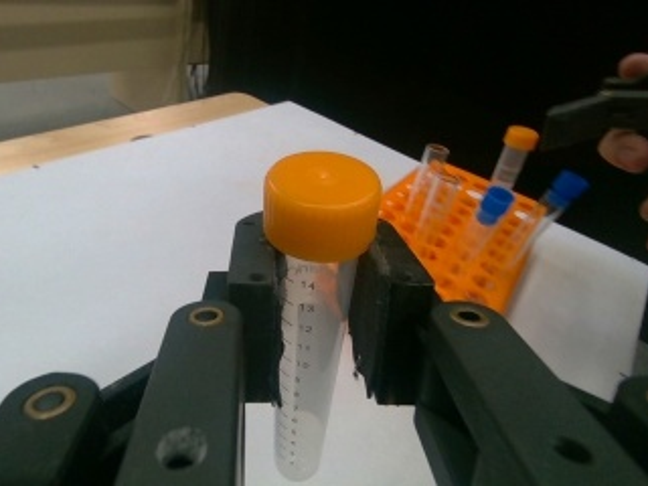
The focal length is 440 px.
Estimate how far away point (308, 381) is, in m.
0.099
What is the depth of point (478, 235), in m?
0.264
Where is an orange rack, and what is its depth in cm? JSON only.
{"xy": [478, 280], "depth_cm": 31.8}
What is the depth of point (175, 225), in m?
0.386
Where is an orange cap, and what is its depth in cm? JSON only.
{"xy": [322, 187], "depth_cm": 8.4}
